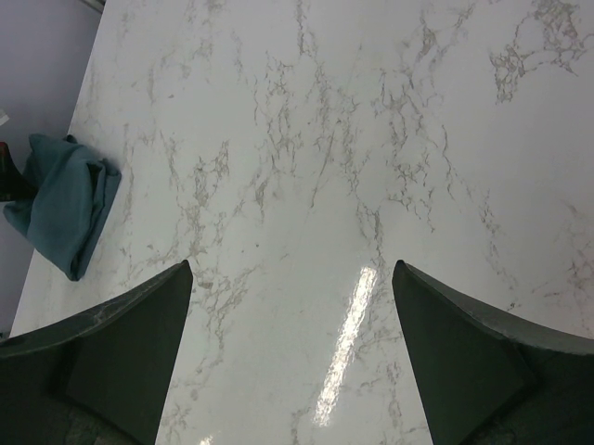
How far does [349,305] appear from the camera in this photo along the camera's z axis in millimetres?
354

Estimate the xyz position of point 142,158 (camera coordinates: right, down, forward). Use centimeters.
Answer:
(-23.9, -10.1, 56.5)

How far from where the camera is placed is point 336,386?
0.350 meters

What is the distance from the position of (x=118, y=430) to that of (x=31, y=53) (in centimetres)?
82.3

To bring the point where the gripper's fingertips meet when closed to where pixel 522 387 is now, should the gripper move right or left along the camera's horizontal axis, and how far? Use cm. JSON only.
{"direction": "right", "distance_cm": 4.4}

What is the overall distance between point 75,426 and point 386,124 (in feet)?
1.134

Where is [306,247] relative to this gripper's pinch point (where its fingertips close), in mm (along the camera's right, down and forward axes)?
(14, 5, 239)

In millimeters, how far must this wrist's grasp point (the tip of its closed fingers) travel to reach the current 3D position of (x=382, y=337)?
218

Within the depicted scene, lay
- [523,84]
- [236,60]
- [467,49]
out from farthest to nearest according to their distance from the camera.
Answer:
[236,60] → [467,49] → [523,84]

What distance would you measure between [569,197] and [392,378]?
0.678ft

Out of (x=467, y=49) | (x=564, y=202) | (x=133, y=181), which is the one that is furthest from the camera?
(x=133, y=181)

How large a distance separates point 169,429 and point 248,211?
298mm

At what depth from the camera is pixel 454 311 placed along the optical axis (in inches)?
3.71

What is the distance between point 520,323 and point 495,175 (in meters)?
0.251

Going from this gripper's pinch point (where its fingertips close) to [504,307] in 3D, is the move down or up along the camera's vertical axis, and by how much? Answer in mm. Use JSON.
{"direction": "down", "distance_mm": 46}

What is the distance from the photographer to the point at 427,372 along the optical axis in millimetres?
114

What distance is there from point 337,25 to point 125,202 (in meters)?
0.406

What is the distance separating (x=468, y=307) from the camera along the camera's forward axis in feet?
0.317

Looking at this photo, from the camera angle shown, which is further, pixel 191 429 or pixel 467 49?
pixel 191 429

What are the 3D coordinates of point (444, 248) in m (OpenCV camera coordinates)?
(0.130, 0.022, 0.315)

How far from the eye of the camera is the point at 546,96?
29.0 centimetres

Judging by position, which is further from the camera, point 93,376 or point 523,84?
point 523,84

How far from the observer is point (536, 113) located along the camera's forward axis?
29.2cm

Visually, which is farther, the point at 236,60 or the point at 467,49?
the point at 236,60

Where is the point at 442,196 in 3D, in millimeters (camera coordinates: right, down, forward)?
(131, -24, 322)

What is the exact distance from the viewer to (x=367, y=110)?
0.372m

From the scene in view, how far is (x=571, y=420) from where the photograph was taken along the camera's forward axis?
0.190 ft
